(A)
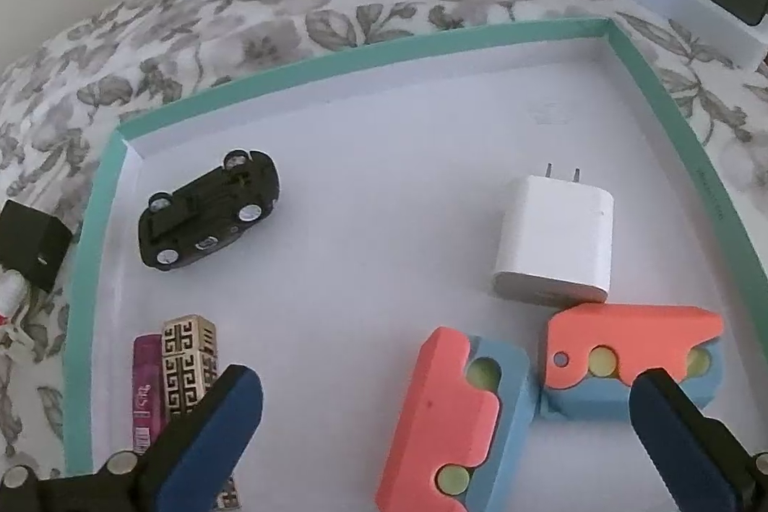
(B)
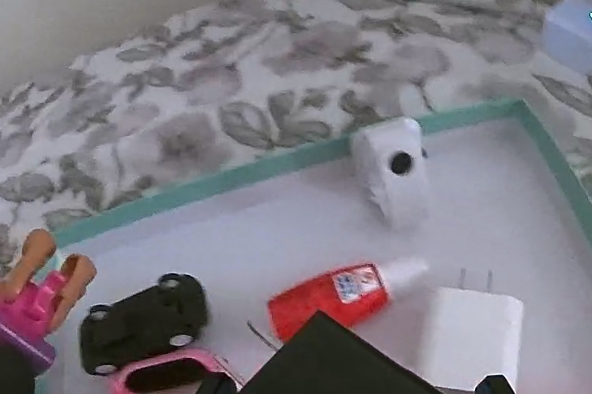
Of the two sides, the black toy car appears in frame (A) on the left.
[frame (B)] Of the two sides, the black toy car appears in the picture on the left.
